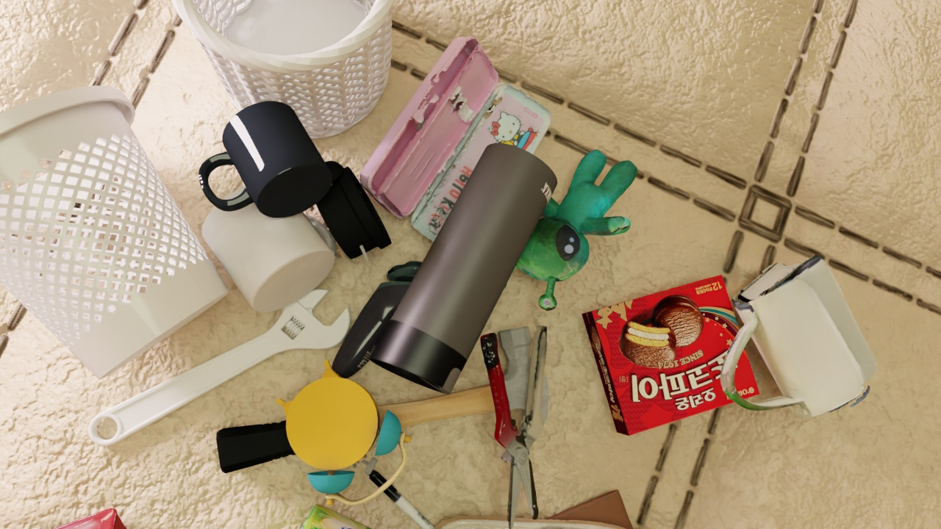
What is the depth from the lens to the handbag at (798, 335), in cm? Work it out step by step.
Edge pixels: (813, 257), (812, 416)
Real span parallel to the image plane ~ 16.6 cm
Span in pixels = sqrt((813 - 812)**2 + (416 - 257)**2) = 159 px
Focal length ~ 670 px
Depth = focal length * real span / span in pixels = 670 * 16.6 / 159 = 69.9 cm
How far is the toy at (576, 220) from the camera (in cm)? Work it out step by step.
Edge pixels: (636, 173), (538, 299)
Real span parallel to the image plane ~ 17.0 cm
Span in pixels = sqrt((636 - 538)**2 + (299 - 173)**2) = 160 px
Depth = focal length * real span / span in pixels = 670 * 17.0 / 160 = 71.2 cm
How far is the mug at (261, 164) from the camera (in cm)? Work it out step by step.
Edge pixels: (199, 174), (332, 174)
Real span parallel to the image plane ~ 11.9 cm
Span in pixels = 332 - 199 = 133 px
Depth = focal length * real span / span in pixels = 670 * 11.9 / 133 = 59.9 cm
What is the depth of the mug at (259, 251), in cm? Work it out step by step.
Edge pixels: (214, 207), (285, 308)
Real span parallel to the image plane ~ 12.1 cm
Span in pixels = sqrt((285 - 214)**2 + (308 - 207)**2) = 123 px
Depth = focal length * real span / span in pixels = 670 * 12.1 / 123 = 65.9 cm
